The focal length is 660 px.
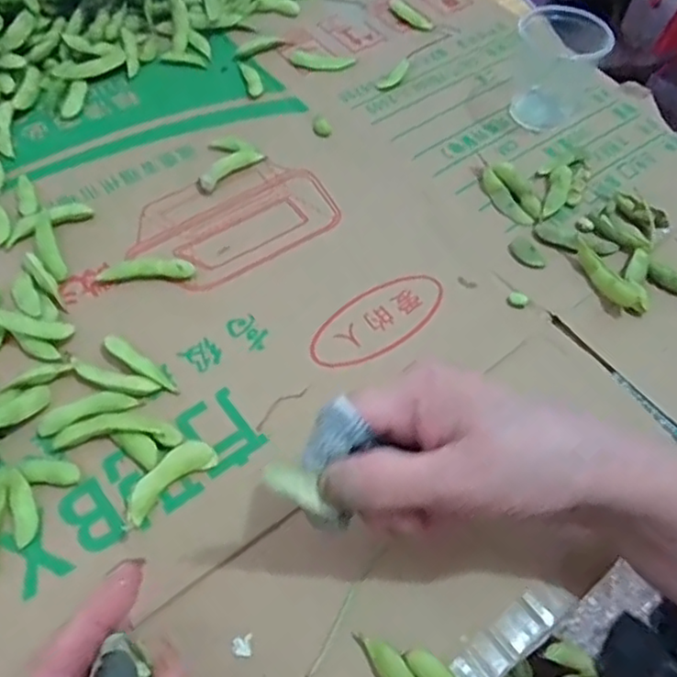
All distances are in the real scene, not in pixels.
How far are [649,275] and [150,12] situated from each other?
0.429m

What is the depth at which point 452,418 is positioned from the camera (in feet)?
0.832

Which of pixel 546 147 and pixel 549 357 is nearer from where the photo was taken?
pixel 549 357

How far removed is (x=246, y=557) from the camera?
12.34 inches

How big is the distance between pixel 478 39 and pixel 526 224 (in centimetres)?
21.2

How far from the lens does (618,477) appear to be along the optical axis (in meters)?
0.251

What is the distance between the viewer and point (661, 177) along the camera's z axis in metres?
0.471

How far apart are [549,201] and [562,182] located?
2.0 cm

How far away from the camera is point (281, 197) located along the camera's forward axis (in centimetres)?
44.9

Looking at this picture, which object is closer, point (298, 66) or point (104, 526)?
point (104, 526)

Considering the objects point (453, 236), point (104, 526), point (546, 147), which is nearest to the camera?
point (104, 526)

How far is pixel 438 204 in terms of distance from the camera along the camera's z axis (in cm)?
45.2

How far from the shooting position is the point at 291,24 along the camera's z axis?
0.559 metres

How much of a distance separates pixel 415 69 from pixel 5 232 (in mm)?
332

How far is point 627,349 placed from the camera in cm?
39.9

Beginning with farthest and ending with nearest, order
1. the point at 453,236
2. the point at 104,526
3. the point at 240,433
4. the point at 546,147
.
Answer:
the point at 546,147 > the point at 453,236 > the point at 240,433 > the point at 104,526

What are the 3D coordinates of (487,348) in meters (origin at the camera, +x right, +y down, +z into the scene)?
(0.087, 0.006, 0.383)

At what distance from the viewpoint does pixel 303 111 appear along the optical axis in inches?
19.56

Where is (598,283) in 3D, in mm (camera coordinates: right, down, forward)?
(163, -35, 411)

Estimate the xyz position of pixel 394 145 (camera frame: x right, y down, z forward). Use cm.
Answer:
(4.1, -14.0, 47.7)

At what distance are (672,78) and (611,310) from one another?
156.6 centimetres

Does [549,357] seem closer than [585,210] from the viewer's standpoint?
Yes

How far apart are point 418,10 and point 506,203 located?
0.236 m
